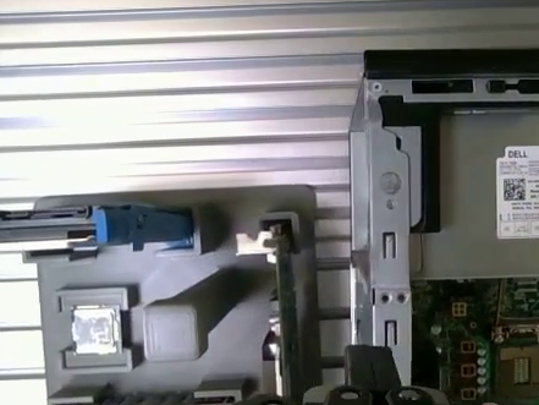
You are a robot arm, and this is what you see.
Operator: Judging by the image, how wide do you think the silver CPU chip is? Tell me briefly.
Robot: 1.4 inches, roughly.
